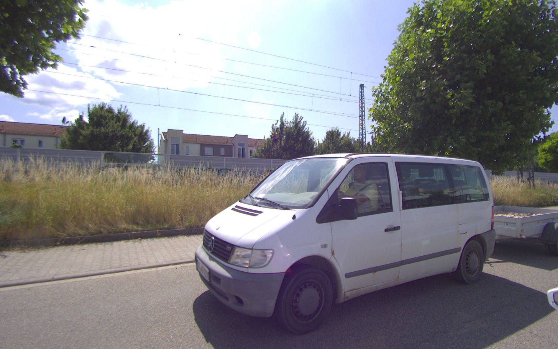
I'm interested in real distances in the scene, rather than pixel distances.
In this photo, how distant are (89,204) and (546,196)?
989 inches

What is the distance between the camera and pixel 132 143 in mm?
27681

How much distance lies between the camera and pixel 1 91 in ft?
20.5

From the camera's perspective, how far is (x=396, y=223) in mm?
3453

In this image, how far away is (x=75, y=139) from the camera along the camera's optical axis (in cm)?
2445

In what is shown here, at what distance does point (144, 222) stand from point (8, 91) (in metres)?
3.98

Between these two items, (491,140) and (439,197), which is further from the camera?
(491,140)

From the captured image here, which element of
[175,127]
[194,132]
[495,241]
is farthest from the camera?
[194,132]

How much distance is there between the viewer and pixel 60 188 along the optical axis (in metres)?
7.19

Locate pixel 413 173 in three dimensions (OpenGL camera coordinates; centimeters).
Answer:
(195, 2, -421)

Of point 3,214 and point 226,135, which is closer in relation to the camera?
point 3,214

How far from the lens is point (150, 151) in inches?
1141

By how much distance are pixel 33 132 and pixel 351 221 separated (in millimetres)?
47661

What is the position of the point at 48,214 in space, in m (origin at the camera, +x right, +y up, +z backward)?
(-5.18, -0.85, -6.54)

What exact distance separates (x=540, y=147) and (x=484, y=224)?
992 inches

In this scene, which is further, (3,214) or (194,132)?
(194,132)

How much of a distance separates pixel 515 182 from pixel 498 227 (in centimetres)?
2075

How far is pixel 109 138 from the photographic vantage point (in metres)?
25.4

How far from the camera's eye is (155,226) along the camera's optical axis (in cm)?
738

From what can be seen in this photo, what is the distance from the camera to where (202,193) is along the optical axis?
8.76 m

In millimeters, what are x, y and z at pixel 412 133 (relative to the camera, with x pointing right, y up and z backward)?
(5511, 1615, -11970)

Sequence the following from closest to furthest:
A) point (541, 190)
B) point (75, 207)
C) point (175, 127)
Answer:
1. point (75, 207)
2. point (541, 190)
3. point (175, 127)

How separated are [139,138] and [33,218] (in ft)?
77.2
